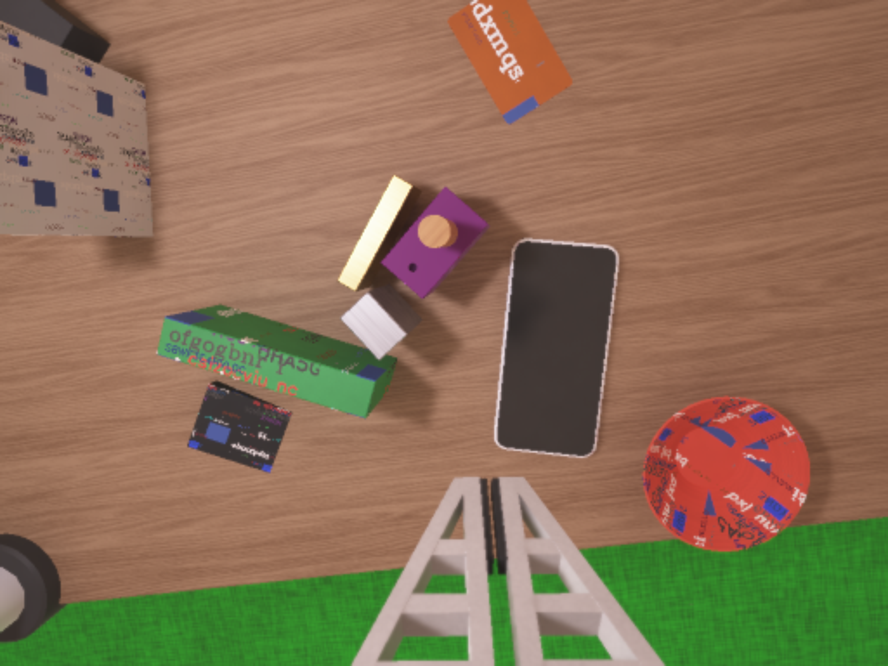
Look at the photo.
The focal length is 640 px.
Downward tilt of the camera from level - 80 deg
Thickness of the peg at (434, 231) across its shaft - 1.8cm
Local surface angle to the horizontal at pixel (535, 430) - 0 deg
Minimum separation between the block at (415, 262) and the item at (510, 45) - 6.3cm
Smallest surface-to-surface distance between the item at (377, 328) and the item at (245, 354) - 1.2cm
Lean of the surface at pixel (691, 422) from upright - 40 deg
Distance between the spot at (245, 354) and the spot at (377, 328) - 8.8cm
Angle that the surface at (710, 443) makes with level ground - 0 deg
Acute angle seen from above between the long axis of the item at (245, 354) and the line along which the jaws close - 16 deg
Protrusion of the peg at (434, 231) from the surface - 5.7cm
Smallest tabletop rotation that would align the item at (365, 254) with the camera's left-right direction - 60 deg
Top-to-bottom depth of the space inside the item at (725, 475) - 3.9cm
